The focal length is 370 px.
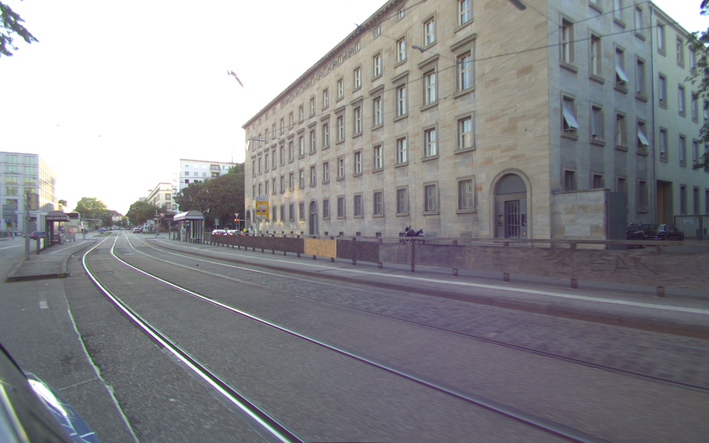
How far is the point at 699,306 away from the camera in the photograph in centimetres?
565

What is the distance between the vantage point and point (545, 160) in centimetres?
2041

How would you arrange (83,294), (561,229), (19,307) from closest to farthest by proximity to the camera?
(19,307) → (83,294) → (561,229)

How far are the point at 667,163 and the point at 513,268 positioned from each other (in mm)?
30230

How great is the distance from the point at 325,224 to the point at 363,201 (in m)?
8.05

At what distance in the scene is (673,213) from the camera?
1172 inches

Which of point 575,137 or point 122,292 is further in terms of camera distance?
point 575,137

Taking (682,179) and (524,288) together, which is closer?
(524,288)

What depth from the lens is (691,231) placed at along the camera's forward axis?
31593mm

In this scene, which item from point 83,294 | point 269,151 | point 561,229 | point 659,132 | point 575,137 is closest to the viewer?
point 83,294

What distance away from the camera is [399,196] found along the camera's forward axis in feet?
103

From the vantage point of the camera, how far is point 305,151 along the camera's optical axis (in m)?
46.7

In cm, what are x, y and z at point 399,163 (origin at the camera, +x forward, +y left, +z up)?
(3154, -433, 474)

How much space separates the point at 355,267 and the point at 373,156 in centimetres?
2281

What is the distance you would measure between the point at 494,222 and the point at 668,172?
57.9 feet

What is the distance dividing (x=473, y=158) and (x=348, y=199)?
15983 millimetres

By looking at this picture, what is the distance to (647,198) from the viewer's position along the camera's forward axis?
26.9 metres

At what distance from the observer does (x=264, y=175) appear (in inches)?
2357

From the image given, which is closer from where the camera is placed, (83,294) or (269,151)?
(83,294)

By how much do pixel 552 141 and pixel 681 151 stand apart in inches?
776

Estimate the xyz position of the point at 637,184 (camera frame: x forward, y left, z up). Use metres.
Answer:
(26.09, -20.45, 2.48)

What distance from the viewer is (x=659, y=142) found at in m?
28.4

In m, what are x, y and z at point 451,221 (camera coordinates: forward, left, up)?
(26.20, -7.25, -0.09)
